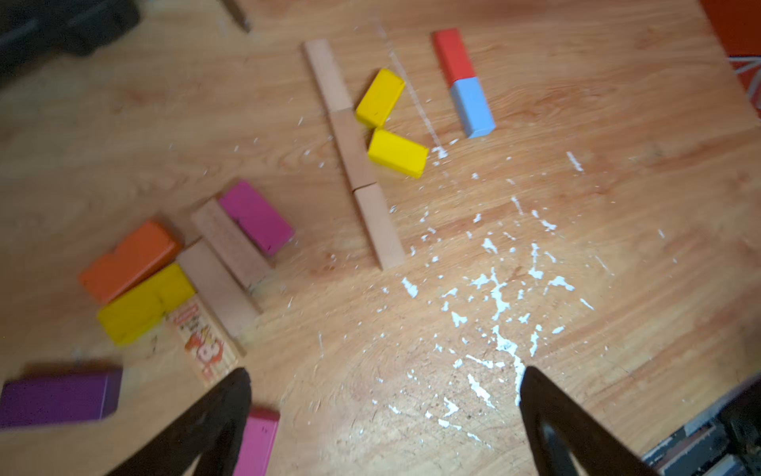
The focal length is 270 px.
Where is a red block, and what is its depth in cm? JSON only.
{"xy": [448, 40], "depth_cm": 30.8}
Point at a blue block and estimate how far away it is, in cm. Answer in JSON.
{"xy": [466, 91], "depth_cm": 29.6}
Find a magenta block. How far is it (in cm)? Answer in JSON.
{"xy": [262, 223], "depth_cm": 22.7}
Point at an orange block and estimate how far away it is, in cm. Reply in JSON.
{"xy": [149, 248], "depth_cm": 20.7}
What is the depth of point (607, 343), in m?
0.29
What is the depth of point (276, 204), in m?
0.25
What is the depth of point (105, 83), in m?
0.24
